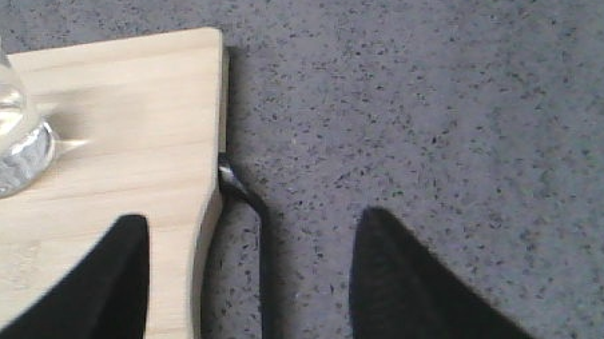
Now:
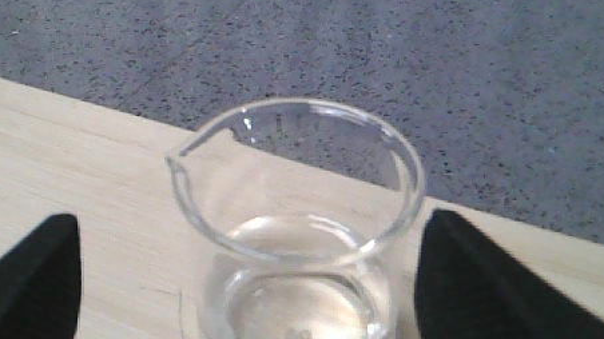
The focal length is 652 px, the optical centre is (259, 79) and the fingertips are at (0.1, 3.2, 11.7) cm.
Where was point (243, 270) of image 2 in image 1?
out of view
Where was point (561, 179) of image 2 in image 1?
[169, 3]
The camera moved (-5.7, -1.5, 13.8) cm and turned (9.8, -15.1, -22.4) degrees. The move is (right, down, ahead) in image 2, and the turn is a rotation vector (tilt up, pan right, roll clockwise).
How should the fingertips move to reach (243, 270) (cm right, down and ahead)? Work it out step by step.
Match in image 1: out of view, so can't triangulate
Depth ≈ 18.2 cm
Right of the camera = (x - centre x) * depth / focal length = (243 - 259) * 18.2 / 652 = -0.4 cm
Down from the camera = (y - centre y) * depth / focal length = (270 - 79) * 18.2 / 652 = 5.3 cm
Offset = (right, down, depth) - fingertips = (-0.4, 5.3, 18.2) - (0.1, 3.2, 11.7) = (-0.5, 2.1, 6.5) cm
Would closing now pinch that exact spot? no
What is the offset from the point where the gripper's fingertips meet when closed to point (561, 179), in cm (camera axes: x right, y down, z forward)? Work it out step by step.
Match in image 1: (169, 3)
Lens distortion: small
With the camera's turn undone = (169, 3) rotated by (-9.8, 15.1, 22.4) degrees = (352, 118)
Shift in x = 352 - 561 = -209 px
Pixels from centre = 352 - 259 = 93 px
Depth = (focal length * move right - pixels from centre * move ahead) / shift = (652 * (-5.7) - 93 * 13.8) / (-209) = (-3716.4 - 1283.4) / (-209) = -4999.8 / (-209) = 23.9 cm
Right of the camera = (x - centre x) * depth / focal length = (561 - 259) * 23.9 / 652 = 11.1 cm
Down from the camera = (y - centre y) * depth / focal length = (179 - 79) * 23.9 / 652 = 3.7 cm
Offset = (right, down, depth) - fingertips = (11.1, 3.7, 23.9) - (0.1, 3.2, 11.7) = (11.0, 0.5, 12.2) cm
Would closing now pinch that exact spot? no
